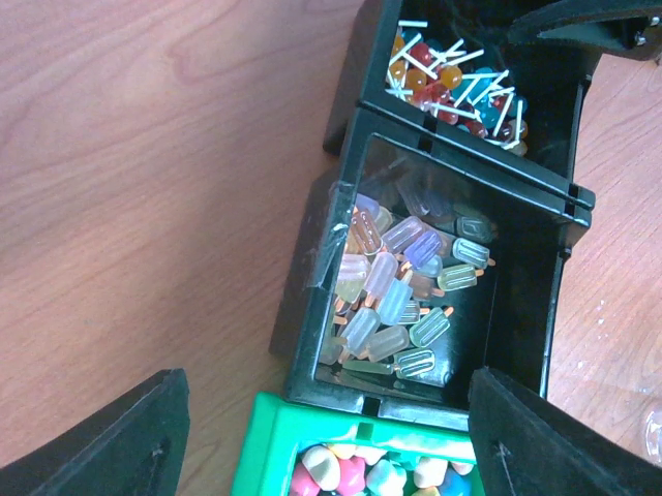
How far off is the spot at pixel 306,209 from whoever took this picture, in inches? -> The spot at pixel 306,209 sits about 9.1 inches away.
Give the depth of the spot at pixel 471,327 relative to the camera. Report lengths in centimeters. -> Estimated at 26.6 centimeters.
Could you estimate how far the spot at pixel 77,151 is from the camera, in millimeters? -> Looks like 196 millimeters.
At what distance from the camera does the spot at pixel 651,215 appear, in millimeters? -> Depth: 353 millimeters.
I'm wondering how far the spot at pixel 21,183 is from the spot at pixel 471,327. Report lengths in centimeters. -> 26.3 centimeters or so.
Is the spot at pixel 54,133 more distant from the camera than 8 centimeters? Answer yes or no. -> Yes.
